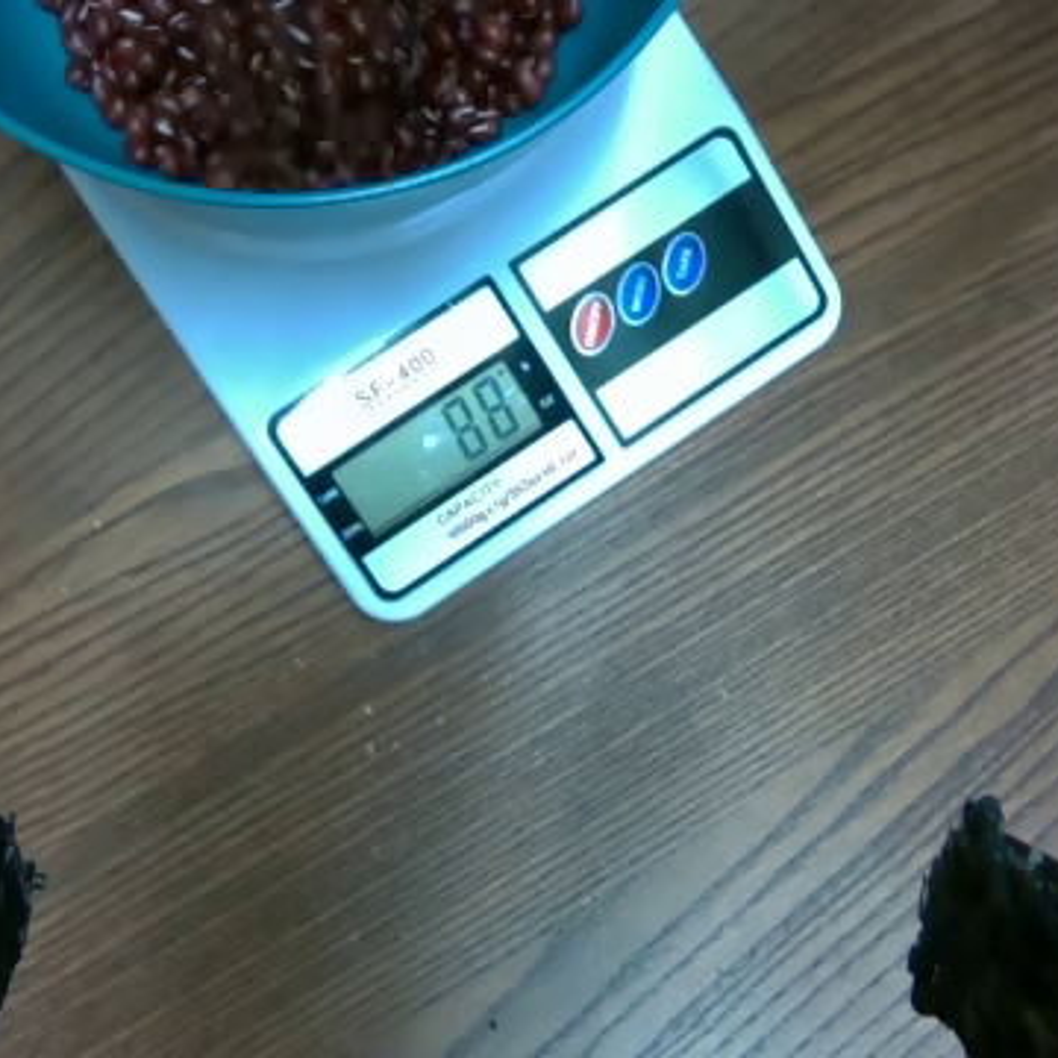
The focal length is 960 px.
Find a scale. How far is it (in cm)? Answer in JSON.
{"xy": [680, 310], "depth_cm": 24.8}
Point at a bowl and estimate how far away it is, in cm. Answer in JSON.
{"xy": [283, 163], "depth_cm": 21.1}
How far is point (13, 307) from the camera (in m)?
0.255
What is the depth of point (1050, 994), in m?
0.078
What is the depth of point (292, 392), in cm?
23.8
